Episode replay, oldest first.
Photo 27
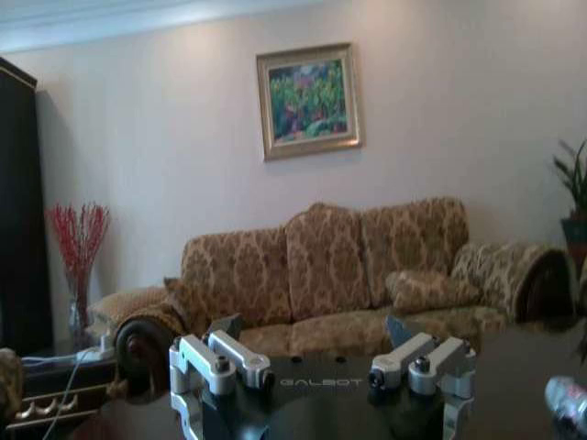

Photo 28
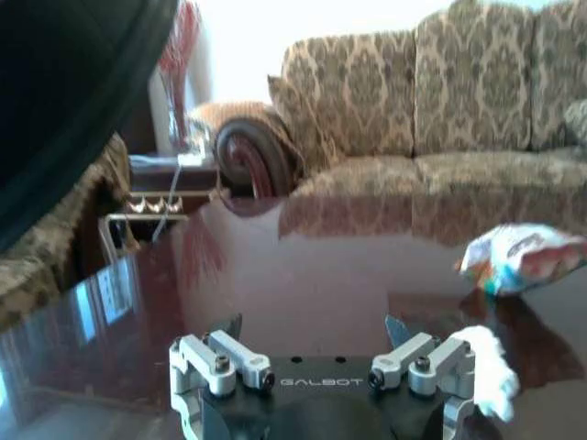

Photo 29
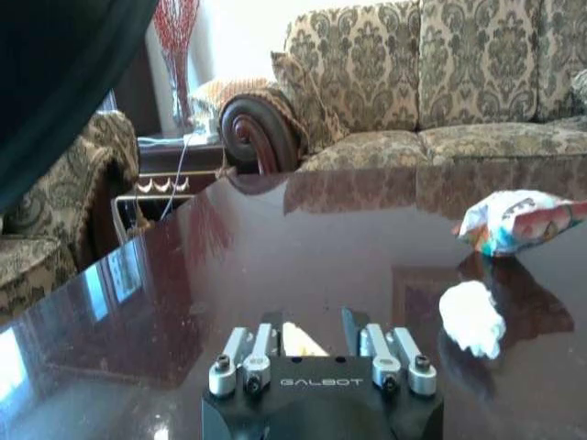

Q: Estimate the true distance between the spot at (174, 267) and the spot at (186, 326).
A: ~14 centimeters
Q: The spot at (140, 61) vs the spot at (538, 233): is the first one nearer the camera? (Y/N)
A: N
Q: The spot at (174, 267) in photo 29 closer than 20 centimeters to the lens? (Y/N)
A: N
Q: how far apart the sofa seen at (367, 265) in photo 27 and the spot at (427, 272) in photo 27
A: ~38 centimeters
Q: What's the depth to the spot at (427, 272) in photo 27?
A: ~177 centimeters
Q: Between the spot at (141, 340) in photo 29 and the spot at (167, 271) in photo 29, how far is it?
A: ~12 centimeters
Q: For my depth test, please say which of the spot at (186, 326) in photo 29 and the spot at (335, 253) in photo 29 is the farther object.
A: the spot at (335, 253) in photo 29
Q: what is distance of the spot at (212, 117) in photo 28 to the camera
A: ~162 centimeters
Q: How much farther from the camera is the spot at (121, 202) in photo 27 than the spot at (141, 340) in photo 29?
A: 207 centimeters
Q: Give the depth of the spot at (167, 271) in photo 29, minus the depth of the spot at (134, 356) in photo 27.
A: -102 centimeters
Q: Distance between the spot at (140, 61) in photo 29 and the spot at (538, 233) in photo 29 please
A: ~249 centimeters
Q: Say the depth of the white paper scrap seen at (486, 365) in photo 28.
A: ~21 centimeters
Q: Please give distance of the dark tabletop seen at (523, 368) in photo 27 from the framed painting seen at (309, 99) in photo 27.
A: ~199 centimeters
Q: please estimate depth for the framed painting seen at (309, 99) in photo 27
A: ~240 centimeters
